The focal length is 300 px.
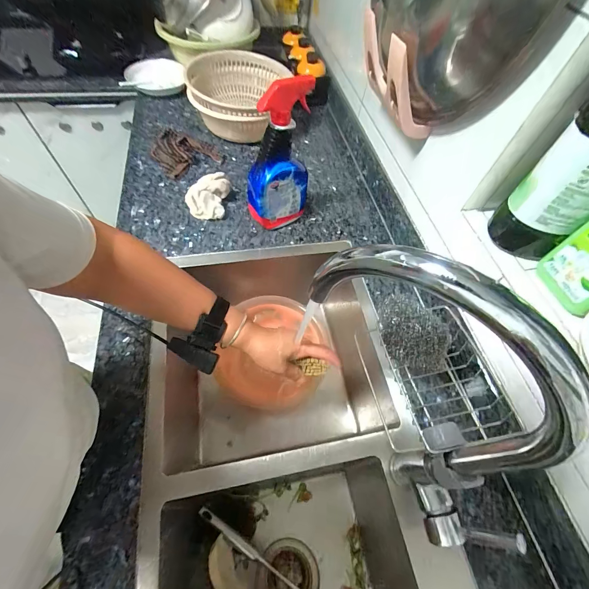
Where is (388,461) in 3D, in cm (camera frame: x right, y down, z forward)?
(14.6, 25.8, 46.0)

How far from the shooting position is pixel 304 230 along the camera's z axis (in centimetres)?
67.2

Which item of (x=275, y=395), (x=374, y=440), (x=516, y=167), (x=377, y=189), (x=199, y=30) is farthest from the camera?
(x=199, y=30)

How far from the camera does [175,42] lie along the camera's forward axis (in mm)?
935

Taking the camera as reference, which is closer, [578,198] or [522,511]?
[578,198]

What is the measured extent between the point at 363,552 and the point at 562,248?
0.590 m

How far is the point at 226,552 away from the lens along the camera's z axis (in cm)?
49.6

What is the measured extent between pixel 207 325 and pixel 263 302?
0.321 m

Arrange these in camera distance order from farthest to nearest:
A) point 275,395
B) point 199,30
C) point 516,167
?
1. point 199,30
2. point 275,395
3. point 516,167

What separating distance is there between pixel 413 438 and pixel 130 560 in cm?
40.7

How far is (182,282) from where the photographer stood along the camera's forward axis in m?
0.374

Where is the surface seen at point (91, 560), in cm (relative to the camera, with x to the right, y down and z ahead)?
(-24.5, 32.1, 35.8)

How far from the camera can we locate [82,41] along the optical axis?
1.067m

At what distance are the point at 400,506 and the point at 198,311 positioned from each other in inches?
15.41

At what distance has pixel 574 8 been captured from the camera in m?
0.294

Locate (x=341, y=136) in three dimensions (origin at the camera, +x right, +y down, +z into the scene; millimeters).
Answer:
(133, -451, 852)

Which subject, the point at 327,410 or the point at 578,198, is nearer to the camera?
the point at 578,198

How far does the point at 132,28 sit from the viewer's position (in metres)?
1.018

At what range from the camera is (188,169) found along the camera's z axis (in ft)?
2.472

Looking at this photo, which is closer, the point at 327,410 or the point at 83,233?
the point at 83,233

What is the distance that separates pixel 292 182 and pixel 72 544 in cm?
63.1

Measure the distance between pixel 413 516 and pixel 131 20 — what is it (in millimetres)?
1544

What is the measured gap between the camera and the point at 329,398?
2.240ft
